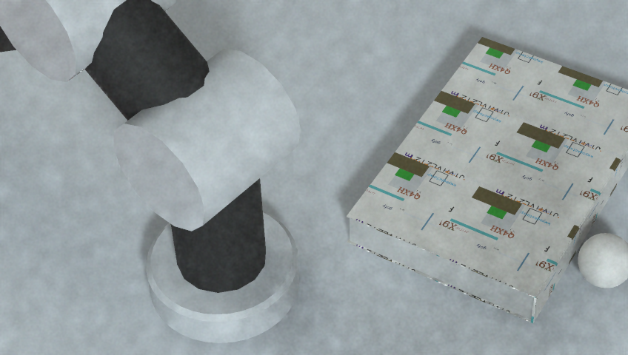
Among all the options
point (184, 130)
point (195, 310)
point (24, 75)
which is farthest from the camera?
point (24, 75)

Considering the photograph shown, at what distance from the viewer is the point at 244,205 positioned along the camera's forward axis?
1.038 meters

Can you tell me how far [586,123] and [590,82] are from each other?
5.0 centimetres

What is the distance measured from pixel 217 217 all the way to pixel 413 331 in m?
0.188

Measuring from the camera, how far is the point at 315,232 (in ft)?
3.871

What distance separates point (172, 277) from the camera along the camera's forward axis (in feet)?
3.635

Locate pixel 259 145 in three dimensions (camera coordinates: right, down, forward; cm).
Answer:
(-3.8, -2.2, 99.7)

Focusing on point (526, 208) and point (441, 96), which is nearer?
point (526, 208)

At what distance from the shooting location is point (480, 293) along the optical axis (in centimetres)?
112.5

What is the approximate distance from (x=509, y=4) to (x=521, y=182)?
0.848ft

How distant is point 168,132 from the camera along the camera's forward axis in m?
0.966

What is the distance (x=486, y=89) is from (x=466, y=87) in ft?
0.054

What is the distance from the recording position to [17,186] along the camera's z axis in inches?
48.16

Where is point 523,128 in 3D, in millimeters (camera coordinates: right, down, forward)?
(175, -41, 1207)

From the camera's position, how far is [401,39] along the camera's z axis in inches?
52.50

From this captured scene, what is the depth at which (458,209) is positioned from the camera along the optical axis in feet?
3.769
